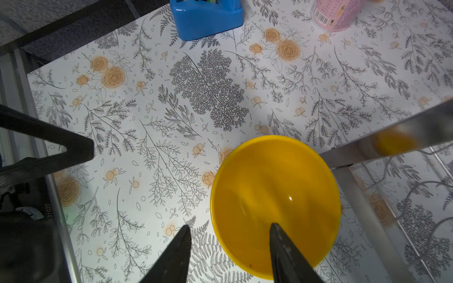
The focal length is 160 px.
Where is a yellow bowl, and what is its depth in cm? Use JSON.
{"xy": [301, 191], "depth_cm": 16.2}
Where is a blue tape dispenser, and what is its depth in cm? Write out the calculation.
Position in the image: (202, 18)
Opposite edges: (174, 20), (243, 20)
Span in the image = 243 - 174 = 69 px
Actual span ~ 11.7 cm
Depth = focal length * actual span / span in the image = 160 * 11.7 / 69 = 27.1 cm
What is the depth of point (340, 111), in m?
0.245
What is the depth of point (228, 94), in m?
0.259
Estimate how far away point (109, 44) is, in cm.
29.0
